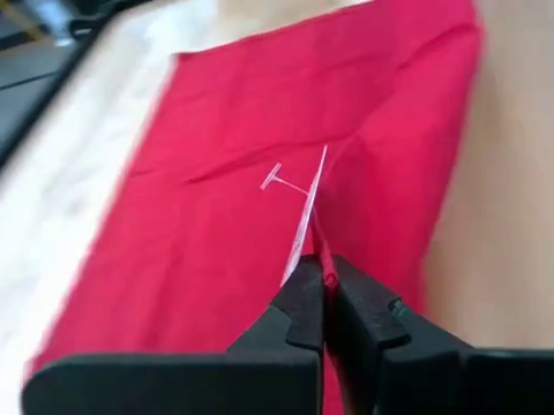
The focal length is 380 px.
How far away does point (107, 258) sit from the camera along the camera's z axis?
348 mm

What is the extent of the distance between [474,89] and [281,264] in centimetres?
22.7

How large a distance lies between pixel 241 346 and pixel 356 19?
447 millimetres

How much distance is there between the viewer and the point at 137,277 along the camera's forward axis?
0.320m

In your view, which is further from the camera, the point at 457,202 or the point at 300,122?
the point at 300,122

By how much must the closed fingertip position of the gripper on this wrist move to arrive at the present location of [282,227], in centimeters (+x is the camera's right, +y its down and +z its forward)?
(-0.8, -0.4, 18.8)

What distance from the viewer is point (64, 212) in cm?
41.3

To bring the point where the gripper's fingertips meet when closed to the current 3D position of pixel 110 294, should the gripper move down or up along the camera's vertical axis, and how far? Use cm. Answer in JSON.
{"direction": "down", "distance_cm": 5.4}

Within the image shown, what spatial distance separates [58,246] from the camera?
38.5 cm

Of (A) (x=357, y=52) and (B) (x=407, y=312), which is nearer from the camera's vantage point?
(B) (x=407, y=312)

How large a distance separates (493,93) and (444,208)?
12.2 centimetres

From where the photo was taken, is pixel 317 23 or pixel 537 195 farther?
pixel 317 23

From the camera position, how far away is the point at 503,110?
0.298 m

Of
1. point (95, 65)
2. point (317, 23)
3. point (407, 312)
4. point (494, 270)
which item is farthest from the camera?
point (95, 65)

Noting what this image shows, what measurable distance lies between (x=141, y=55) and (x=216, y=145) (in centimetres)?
29.6

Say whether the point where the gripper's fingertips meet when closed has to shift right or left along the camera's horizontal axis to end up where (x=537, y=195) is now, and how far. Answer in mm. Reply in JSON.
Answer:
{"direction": "right", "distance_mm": 166}

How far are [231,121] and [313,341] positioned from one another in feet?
1.185

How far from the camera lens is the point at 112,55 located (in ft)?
2.012

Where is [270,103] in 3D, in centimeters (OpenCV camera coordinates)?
(-0.6, -11.0, 39.4)

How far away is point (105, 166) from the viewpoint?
17.23 inches

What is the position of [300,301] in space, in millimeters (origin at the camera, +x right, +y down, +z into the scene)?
(5, 19, 73)

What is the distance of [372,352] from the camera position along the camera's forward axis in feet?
0.196

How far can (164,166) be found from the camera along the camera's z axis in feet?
1.299

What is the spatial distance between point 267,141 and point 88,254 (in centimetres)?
20.4

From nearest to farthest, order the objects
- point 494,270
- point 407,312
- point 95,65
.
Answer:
point 407,312
point 494,270
point 95,65

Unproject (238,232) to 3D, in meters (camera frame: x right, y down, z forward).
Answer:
(-0.032, 0.020, 0.310)

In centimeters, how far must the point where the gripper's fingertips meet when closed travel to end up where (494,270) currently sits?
17.7
